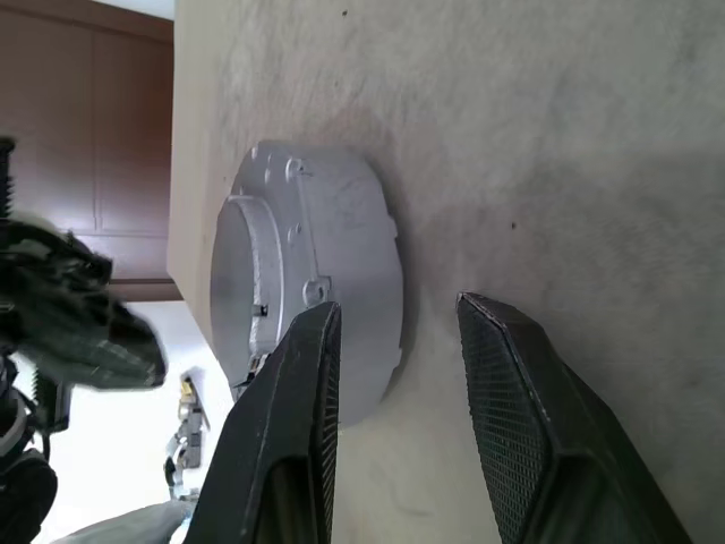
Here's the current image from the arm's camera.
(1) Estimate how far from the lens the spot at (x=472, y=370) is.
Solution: approximately 0.088 metres
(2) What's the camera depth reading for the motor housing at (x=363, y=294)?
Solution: approximately 0.113 metres
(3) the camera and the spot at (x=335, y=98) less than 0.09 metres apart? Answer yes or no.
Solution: no
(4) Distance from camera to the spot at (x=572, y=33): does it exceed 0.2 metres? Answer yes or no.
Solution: no
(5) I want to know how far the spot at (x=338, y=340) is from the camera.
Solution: approximately 0.087 metres
